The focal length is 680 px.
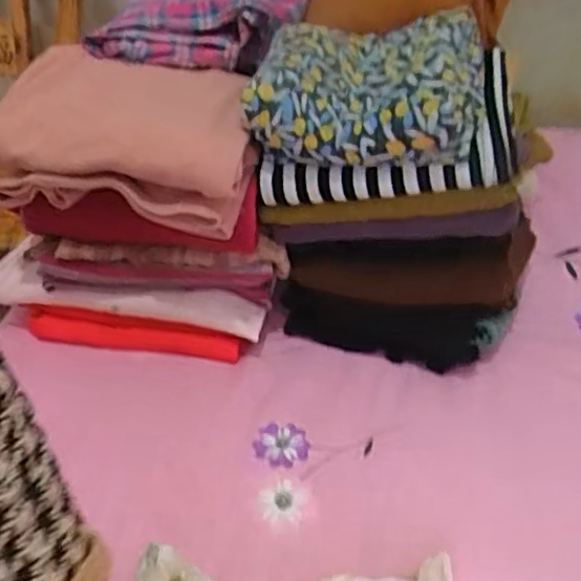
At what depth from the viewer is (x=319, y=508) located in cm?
52.0

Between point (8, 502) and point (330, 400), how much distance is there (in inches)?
13.09

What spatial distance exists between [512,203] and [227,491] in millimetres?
316

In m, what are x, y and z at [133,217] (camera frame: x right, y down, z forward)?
(-0.128, -0.059, 0.549)

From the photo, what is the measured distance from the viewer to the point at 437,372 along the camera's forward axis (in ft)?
2.036

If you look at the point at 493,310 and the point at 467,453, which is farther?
the point at 493,310

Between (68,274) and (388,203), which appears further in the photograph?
(68,274)

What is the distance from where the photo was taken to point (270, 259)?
0.593 m

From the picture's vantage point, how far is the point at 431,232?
56.0 cm

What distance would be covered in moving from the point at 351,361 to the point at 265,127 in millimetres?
235

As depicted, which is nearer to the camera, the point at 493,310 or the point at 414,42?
the point at 414,42

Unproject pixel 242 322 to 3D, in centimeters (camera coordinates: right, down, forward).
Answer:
(-4.3, 2.9, 61.1)

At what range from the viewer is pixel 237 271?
599 millimetres

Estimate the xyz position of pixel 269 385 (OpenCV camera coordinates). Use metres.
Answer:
(-0.019, 0.085, 0.605)

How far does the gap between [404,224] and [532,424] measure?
0.192 m

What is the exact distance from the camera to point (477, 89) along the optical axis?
53.4 centimetres

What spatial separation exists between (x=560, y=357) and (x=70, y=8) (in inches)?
40.34

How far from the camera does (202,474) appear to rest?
54.7 centimetres

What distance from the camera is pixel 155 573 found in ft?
1.439

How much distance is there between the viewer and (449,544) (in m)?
0.486

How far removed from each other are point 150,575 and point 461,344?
33.2cm
